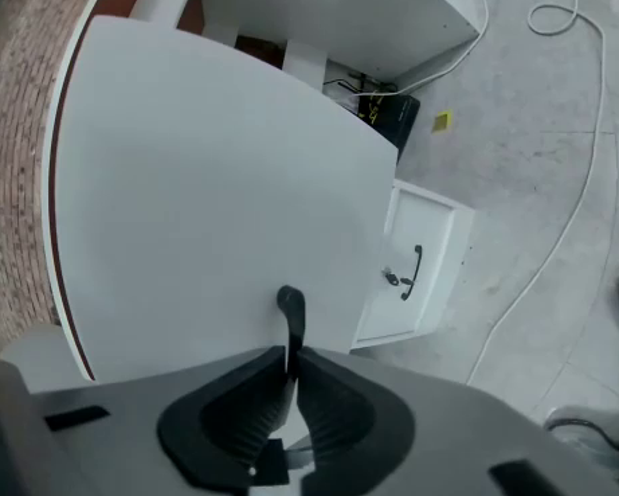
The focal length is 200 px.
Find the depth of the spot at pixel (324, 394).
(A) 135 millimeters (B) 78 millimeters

(B)

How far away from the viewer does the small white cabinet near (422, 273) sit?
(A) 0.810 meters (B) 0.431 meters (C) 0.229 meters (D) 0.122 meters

(B)

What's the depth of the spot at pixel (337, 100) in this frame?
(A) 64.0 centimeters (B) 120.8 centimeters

(A)

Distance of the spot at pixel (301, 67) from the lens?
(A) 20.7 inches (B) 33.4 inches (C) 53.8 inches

(A)

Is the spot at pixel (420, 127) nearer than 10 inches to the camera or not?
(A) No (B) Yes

(A)

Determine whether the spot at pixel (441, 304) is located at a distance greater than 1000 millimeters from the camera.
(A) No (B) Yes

(A)

